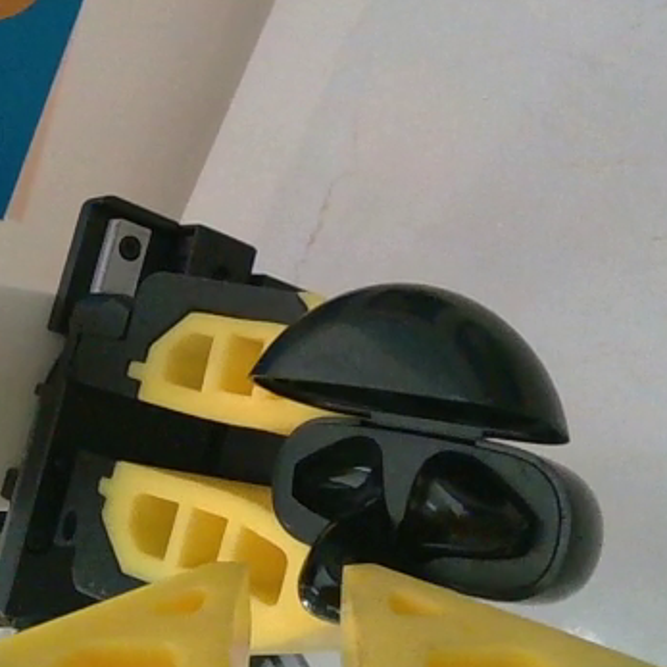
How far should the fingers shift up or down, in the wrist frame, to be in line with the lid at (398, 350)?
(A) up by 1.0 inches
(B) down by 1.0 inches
A
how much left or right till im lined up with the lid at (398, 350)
Right by 0.5 inches
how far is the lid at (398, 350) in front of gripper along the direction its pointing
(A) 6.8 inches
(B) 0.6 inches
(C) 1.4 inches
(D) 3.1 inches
B
